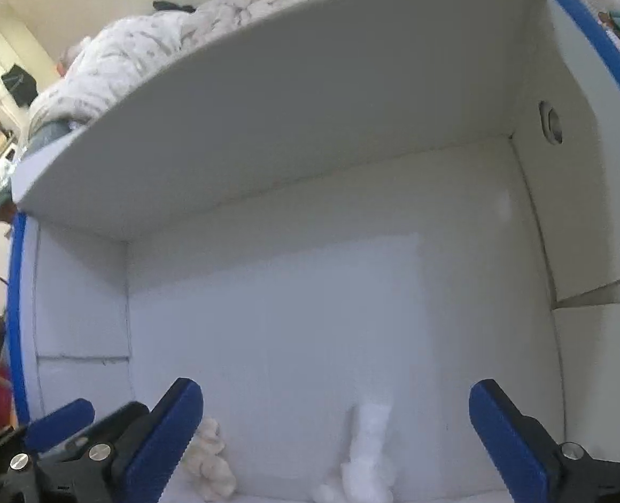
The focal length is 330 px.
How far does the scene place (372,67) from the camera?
12.8cm

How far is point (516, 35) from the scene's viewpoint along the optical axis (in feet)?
0.317

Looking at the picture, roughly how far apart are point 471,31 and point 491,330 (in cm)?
15.0

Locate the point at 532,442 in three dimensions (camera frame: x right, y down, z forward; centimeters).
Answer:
(5.6, 4.7, 5.8)

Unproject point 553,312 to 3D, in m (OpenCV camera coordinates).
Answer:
(0.132, 0.030, 0.141)

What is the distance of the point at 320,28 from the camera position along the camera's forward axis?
0.350ft

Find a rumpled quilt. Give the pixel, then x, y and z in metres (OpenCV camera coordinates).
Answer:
(138, 47), at (-0.501, -0.601, 0.723)

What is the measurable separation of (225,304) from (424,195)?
14.9 cm

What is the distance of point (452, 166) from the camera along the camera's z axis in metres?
0.182

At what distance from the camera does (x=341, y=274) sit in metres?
0.194

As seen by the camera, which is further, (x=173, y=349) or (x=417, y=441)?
(x=173, y=349)

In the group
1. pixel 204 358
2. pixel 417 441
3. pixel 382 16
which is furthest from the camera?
pixel 204 358

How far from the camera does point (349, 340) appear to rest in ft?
0.600

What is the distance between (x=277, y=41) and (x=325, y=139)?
74mm

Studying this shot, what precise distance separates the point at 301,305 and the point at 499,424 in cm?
14.0

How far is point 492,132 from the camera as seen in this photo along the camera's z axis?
0.169m

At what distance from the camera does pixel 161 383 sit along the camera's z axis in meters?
0.231

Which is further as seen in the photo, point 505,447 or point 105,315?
point 105,315
